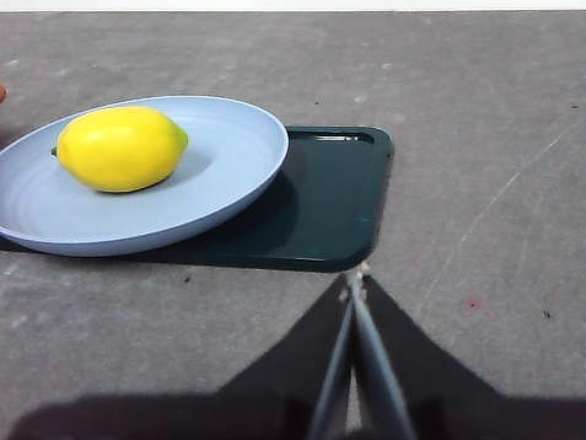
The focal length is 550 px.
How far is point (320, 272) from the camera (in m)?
0.317
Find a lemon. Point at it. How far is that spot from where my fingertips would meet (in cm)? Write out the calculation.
Where the fingertips would meet: pixel (358, 314), depth ≈ 12.3 cm
Lemon: pixel (121, 149), depth ≈ 34.6 cm
Ahead = object depth - fingertip depth = 34.6 - 12.3 = 22.3 cm
Right of the fingertips ≈ -14.6 cm
Down from the fingertips ≈ -5.0 cm
Straight-line distance = √(ahead² + right² + down²) = √(22.3² + (-14.6)² + (-5.0)²) = 27.1 cm
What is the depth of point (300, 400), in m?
0.068
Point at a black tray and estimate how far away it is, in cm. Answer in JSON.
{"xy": [315, 220], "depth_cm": 34.9}
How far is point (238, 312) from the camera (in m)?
0.293
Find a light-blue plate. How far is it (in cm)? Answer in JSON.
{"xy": [26, 196], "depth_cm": 36.8}
